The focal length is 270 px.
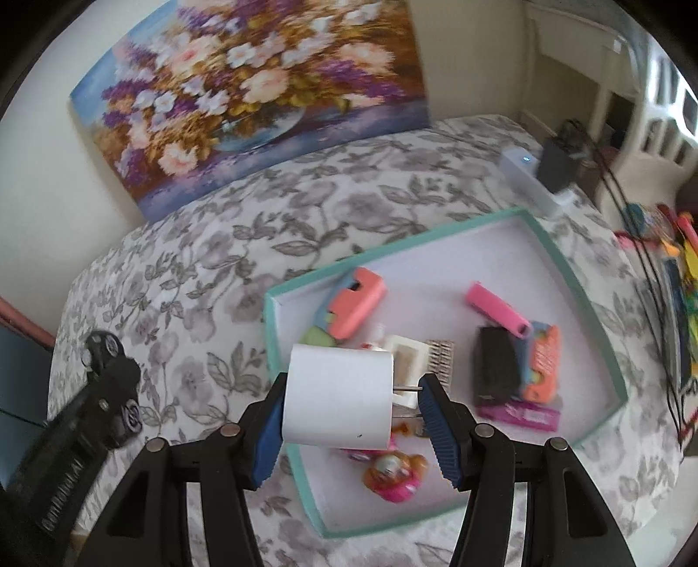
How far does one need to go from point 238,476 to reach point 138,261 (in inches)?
20.64

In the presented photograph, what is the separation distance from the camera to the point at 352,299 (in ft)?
0.769

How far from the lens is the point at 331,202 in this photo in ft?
1.063

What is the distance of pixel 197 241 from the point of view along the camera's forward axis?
1.166ft

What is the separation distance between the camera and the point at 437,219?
0.919ft

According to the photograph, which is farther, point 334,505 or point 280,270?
point 280,270

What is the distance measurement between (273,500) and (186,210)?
48.6cm

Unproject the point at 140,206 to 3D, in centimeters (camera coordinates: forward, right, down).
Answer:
(39.2, -43.8, -20.7)

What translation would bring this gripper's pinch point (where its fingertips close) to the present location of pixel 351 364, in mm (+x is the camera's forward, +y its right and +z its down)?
(-27, -2, -14)

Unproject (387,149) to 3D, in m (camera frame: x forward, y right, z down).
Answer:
(0.355, 0.051, -0.240)

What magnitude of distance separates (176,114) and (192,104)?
0.033 metres

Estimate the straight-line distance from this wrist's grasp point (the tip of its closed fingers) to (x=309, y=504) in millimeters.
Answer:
124

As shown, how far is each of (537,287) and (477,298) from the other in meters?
0.091

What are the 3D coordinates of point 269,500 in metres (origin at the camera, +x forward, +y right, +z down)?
(0.190, -0.077, 0.176)

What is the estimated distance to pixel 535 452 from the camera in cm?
6.4

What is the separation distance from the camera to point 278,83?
0.283 m

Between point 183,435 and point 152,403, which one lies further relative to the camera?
point 152,403

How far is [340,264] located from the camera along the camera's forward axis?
9.66 inches

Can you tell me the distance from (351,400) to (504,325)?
0.140 m

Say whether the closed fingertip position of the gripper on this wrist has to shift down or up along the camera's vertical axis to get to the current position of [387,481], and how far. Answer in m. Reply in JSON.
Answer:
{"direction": "down", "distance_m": 0.084}

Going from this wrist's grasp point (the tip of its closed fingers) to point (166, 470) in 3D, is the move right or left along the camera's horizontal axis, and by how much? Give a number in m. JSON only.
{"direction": "left", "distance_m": 0.055}

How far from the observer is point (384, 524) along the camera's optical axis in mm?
150

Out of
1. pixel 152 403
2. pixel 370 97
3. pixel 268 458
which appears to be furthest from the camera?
pixel 370 97

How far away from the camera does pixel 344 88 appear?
30.5 centimetres

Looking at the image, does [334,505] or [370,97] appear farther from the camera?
[370,97]

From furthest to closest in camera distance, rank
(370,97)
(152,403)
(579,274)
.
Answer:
(370,97), (152,403), (579,274)

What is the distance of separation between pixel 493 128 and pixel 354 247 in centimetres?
35.4
